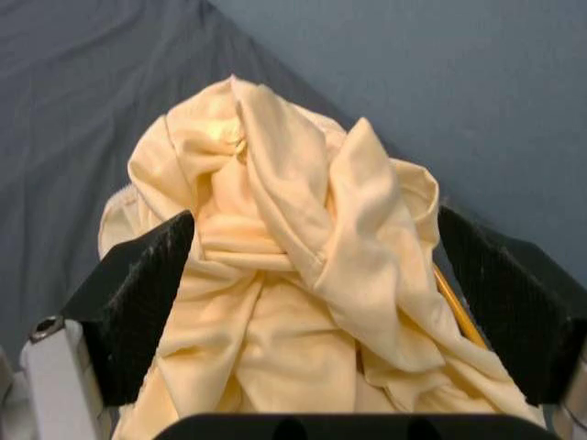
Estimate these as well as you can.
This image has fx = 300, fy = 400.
Q: Range to the spot at (573, 314)? [inches]
A: 2.7 inches
Q: What distance separates the spot at (515, 121) from the camera? [inches]
A: 13.4 inches
Q: From where this photo was taken, how far away is the spot at (549, 175)? [inches]
A: 13.3 inches
Q: ok so the spot at (562, 39) and the spot at (152, 400), which one is further away from the camera in this shot
A: The spot at (562, 39)
Q: What's the distance to the spot at (482, 63) from the camera position? [inches]
A: 13.3 inches
